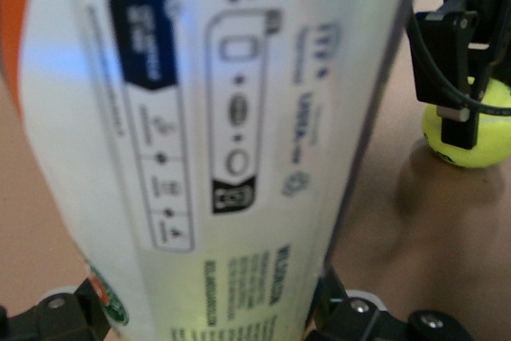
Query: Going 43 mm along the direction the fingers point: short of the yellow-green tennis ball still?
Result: Yes.
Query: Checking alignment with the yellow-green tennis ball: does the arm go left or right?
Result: Right.
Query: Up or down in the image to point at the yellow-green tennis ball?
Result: Up.
